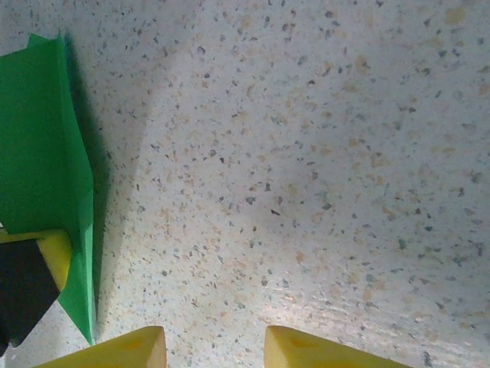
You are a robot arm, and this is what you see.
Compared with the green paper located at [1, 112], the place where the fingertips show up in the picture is lower.
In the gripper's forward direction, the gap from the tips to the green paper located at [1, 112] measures 126 millimetres.
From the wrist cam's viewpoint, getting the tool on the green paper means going up.
